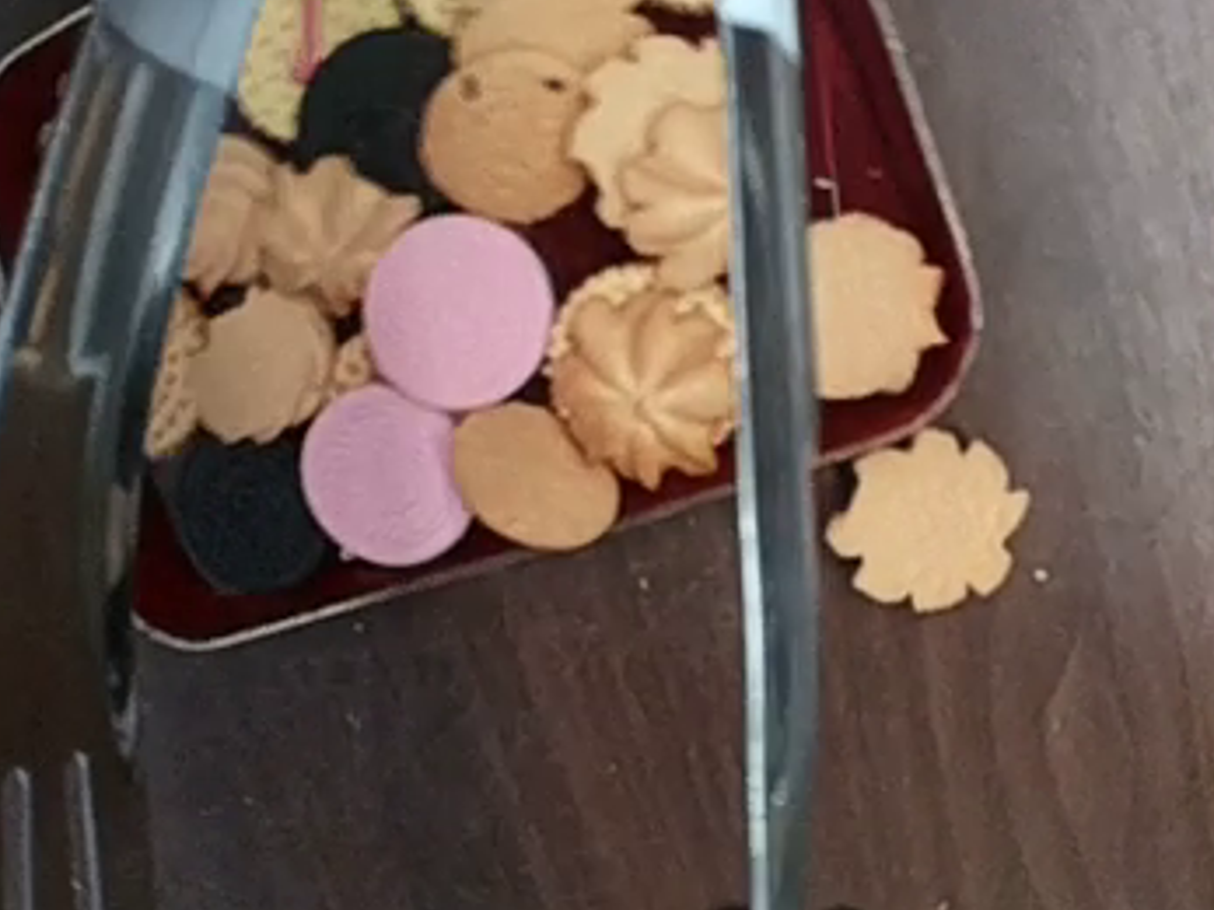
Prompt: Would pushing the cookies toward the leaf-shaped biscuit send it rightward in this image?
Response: Yes

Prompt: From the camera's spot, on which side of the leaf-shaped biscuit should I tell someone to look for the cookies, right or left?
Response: Left

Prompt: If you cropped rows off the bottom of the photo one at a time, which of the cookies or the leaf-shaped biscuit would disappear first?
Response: The leaf-shaped biscuit

